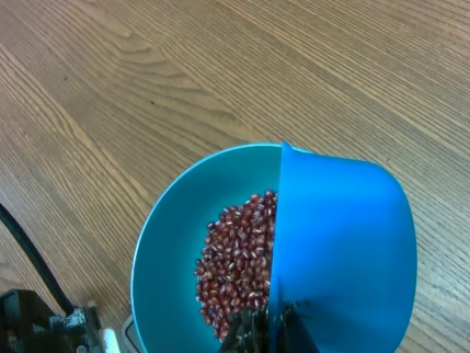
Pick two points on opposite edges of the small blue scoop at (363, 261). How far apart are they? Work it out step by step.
Physical span ≈ 4.2 cm
Endpoints: (274, 254), (415, 265)
Span in the image = √((415 − 274)² + (265 − 254)²) = 141 px
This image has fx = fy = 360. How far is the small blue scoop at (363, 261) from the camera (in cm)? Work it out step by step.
Distance from the camera = focal length × physical span / span in the image = 360 × 4.2 / 141 = 10.7 cm
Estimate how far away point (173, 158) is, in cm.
36.6
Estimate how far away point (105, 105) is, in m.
0.405
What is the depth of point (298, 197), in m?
0.104
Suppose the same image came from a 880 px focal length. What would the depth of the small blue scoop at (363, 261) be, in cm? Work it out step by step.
Distance from the camera = focal length × physical span / span in the image = 880 × 4.2 / 141 = 26.2 cm
